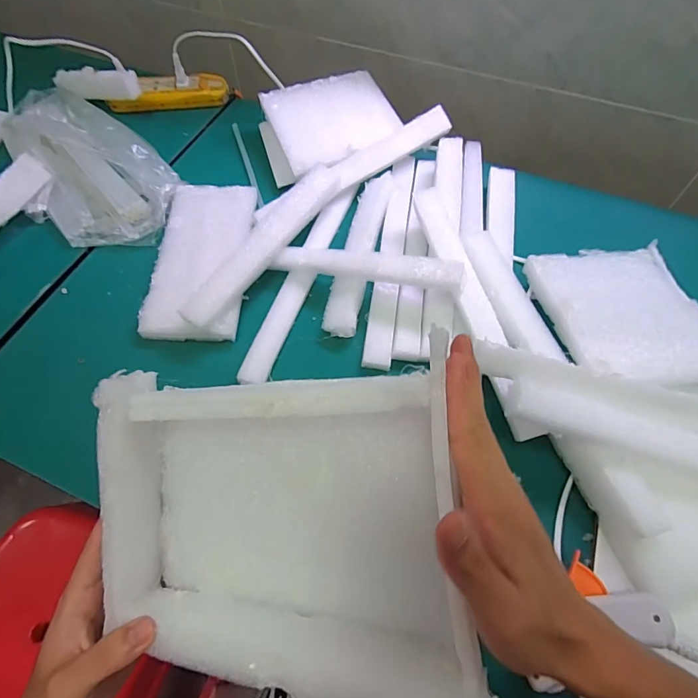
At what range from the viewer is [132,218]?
54.4 centimetres

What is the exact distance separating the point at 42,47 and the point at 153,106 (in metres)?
0.171

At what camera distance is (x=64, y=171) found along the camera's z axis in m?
0.584

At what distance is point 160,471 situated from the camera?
0.950ft

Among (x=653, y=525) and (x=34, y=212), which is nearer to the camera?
(x=653, y=525)

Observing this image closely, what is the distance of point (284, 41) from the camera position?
2.424ft

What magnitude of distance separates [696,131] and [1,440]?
0.954 m

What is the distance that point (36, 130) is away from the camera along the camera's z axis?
0.575 meters

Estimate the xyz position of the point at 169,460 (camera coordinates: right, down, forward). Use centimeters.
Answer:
(-12.1, 7.6, 29.0)

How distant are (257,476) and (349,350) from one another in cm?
20.8

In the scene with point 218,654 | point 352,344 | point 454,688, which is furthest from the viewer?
point 352,344

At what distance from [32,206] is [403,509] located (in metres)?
0.593

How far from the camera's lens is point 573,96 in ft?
2.103

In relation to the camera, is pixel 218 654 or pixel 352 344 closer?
pixel 218 654

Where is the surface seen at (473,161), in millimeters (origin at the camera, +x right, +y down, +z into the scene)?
(169, -255, 584)

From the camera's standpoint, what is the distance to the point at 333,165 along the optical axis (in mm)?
545

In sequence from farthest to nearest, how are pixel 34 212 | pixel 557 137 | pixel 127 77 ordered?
pixel 557 137 → pixel 127 77 → pixel 34 212

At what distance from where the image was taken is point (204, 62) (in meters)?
0.807

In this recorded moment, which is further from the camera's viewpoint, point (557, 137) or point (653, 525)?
point (557, 137)

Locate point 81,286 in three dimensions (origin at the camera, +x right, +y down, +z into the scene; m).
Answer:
(-0.317, -0.074, 0.509)

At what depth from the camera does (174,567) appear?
0.288 metres

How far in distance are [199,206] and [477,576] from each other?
512 mm

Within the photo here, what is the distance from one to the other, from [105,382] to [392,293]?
12.38 inches
